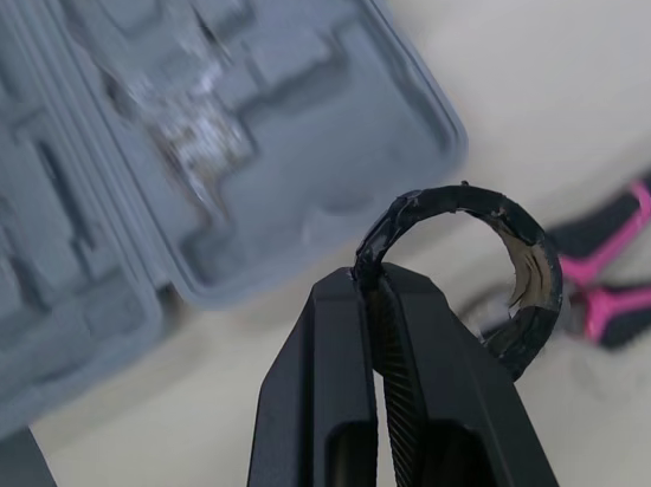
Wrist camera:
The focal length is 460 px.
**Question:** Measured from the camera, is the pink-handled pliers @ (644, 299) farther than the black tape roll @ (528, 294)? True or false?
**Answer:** True

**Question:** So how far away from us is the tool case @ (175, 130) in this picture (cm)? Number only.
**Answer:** 19.7

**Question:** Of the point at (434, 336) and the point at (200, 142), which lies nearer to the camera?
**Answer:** point at (434, 336)

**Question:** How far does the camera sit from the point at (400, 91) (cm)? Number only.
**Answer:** 18.8

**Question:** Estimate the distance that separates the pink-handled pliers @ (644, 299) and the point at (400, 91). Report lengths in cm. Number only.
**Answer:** 11.8

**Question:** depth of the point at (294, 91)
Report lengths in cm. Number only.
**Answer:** 19.0

